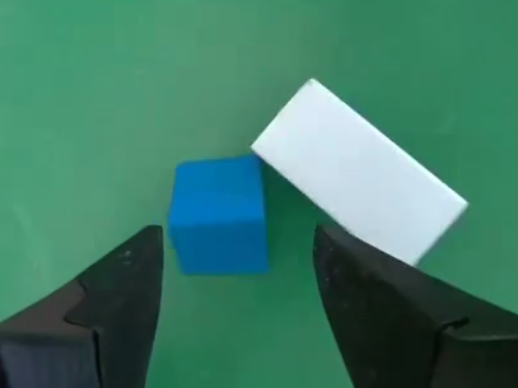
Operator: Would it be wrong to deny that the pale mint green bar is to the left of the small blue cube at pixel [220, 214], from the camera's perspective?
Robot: no
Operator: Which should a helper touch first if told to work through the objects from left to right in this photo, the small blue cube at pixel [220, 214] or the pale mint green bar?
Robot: the small blue cube
